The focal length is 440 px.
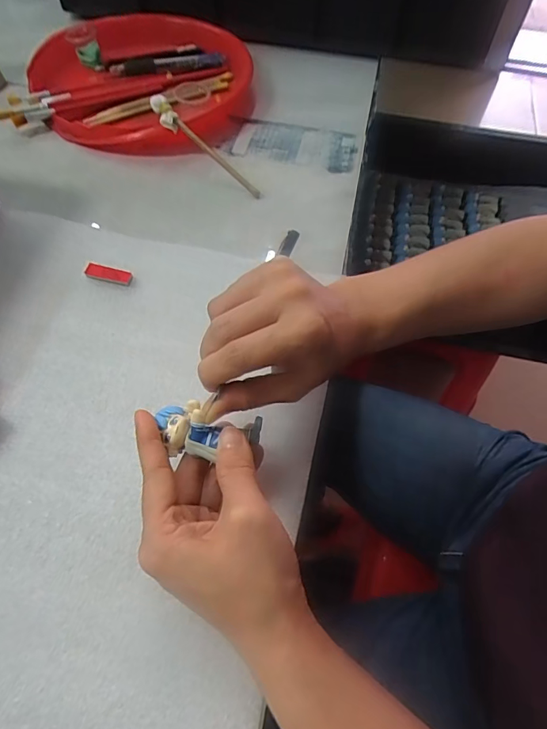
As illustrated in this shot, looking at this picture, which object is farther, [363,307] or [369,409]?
[369,409]

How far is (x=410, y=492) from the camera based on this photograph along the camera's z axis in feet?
1.557

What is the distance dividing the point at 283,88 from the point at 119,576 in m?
0.568

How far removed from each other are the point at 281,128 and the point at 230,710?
52.4cm

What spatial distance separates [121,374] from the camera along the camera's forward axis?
31.4 centimetres

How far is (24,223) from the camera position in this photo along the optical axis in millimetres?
391

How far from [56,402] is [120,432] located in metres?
0.053

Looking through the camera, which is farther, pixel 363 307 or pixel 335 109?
pixel 335 109

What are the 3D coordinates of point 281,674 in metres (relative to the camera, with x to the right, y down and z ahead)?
(0.003, 0.132, 0.186)

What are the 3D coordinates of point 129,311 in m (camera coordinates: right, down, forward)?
(-0.114, -0.042, 0.347)

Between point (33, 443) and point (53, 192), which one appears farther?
point (53, 192)

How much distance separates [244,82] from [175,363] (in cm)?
38.8

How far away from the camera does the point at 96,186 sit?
43.7 centimetres

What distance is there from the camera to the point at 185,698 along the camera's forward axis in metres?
0.216

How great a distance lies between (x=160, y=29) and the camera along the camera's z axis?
0.582m

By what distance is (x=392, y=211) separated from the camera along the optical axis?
0.806 metres

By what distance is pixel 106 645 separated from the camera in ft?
0.742

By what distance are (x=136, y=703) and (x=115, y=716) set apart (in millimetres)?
11

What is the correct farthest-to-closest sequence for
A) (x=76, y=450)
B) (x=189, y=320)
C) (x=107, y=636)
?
(x=189, y=320), (x=76, y=450), (x=107, y=636)

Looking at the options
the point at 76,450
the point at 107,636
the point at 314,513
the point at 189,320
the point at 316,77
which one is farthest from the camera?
the point at 314,513

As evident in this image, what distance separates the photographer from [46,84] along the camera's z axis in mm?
531

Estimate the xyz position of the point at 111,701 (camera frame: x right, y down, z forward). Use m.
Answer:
(-0.079, 0.166, 0.215)

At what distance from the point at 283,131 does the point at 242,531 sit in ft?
1.492
